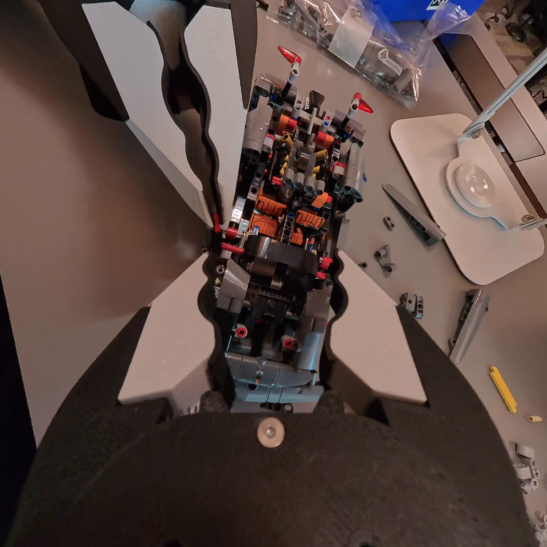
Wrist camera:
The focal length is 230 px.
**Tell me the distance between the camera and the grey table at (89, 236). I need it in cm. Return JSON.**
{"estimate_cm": 17.2}

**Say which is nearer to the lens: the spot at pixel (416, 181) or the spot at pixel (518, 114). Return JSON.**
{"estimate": "spot at pixel (416, 181)"}

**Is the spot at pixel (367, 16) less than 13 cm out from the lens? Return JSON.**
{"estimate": false}

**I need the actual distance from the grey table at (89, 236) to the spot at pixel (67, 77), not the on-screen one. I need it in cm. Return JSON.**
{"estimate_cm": 15.0}

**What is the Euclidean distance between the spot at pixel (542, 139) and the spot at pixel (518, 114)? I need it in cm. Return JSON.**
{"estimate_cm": 5.8}

